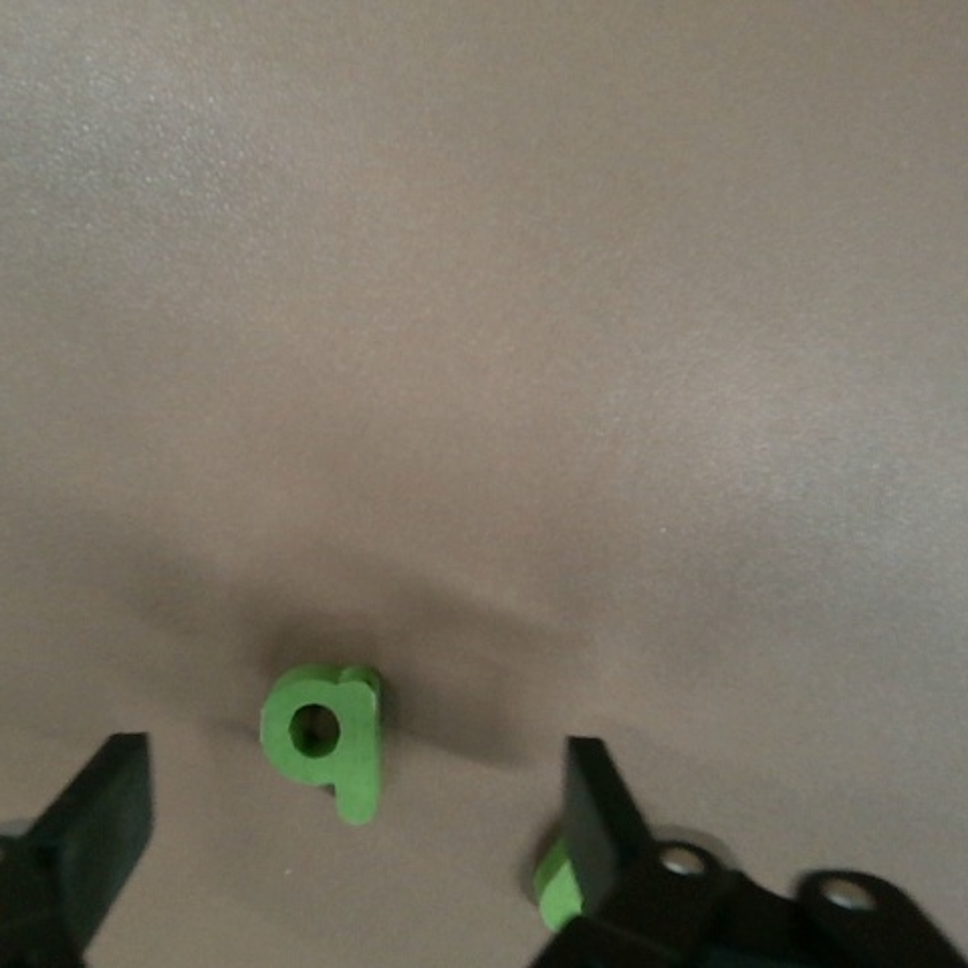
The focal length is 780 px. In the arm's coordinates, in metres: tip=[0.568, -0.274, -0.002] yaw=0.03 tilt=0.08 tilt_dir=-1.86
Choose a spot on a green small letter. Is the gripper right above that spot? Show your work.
Green small letter: at (321, 733)
Spot straight below the gripper: (356, 788)
Error right in the picture ≈ -0.008 m
Error up in the picture ≈ 0.010 m
Picture right, in the arm's axes = (cos(yaw), sin(yaw)) = (cos(0.03), sin(0.03)) = (1.000, 0.030)
Picture up, in the arm's axes = (-sin(yaw), cos(yaw)) = (-0.030, 1.000)
Move = error right × picture right + error up × picture up = -0.008 × (1.000, 0.030) + 0.010 × (-0.030, 1.000) = (-0.008, 0.010) m
Goal = tip + move = (0.568, -0.274) + (-0.008, 0.010) = (0.560, -0.264) m
Length of the move = √((-0.008)² + 0.010²) = 0.013 m
Lined up (within 0.02 m)? 0.013 < 0.02, so yes
